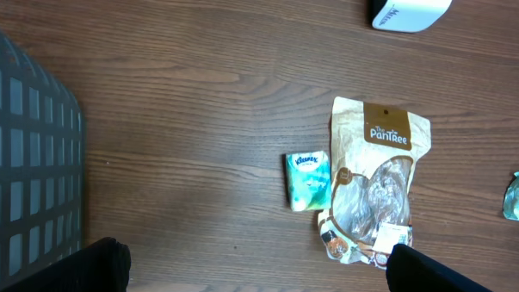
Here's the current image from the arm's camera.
| side offset from the jaws to the teal packet at pixel (308,164) | right by 7 centimeters |
| approach-axis distance from the jaw tips to the teal packet at pixel (308,164) | 25 centimeters |
